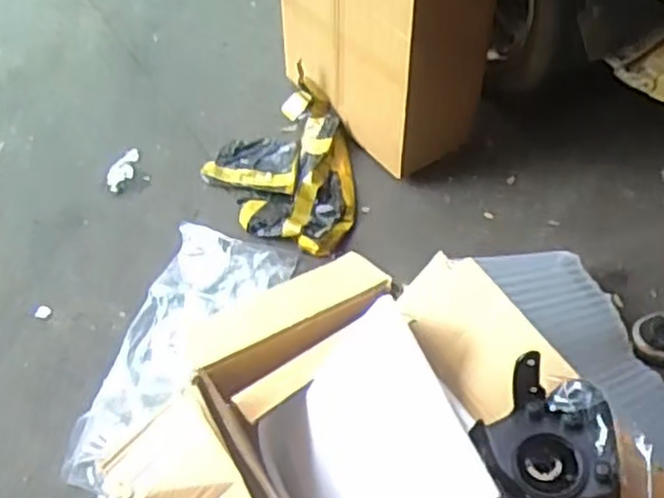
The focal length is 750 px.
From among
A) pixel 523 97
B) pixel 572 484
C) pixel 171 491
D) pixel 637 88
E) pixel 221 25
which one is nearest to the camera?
pixel 572 484

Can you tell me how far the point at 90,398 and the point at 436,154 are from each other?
99.2cm

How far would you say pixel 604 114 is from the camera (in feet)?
6.060

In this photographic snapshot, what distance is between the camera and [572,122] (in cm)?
187.8

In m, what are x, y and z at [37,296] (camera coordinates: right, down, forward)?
(-0.693, 0.112, 1.786)

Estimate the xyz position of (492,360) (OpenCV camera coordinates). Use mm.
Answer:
(264, 182, 1236)

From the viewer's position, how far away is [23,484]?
1.542 meters

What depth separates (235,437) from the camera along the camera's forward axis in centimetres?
123.7

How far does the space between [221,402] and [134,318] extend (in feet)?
1.734

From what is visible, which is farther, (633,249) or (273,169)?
(273,169)

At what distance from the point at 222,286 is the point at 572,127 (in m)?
0.951

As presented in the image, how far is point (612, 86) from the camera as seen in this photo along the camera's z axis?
1.813 m

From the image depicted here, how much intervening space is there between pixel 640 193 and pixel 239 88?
43.65 inches

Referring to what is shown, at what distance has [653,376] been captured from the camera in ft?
4.995

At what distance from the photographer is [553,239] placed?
1.807 meters

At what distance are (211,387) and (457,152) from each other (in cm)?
97.5

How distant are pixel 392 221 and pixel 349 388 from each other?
0.780m

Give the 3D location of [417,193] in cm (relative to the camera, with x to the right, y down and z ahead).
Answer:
(21.3, -13.7, 186.9)

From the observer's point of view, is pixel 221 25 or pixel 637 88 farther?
pixel 221 25

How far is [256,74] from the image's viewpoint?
2170mm

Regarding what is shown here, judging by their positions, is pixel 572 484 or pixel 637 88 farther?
pixel 637 88

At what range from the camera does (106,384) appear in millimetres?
1622

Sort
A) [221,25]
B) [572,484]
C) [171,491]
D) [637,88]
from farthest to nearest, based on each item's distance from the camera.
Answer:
[221,25], [637,88], [171,491], [572,484]
